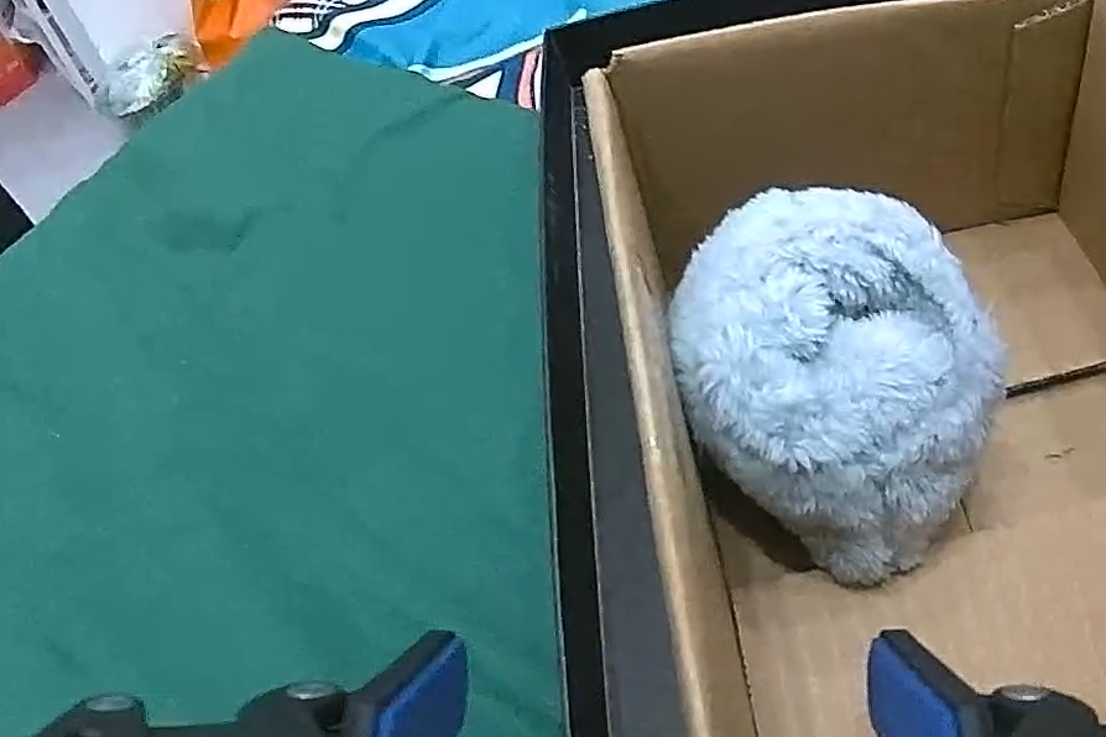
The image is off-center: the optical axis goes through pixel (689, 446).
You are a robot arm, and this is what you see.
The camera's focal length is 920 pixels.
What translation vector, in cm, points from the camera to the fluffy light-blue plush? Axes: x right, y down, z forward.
(3.9, -1.7, 20.9)
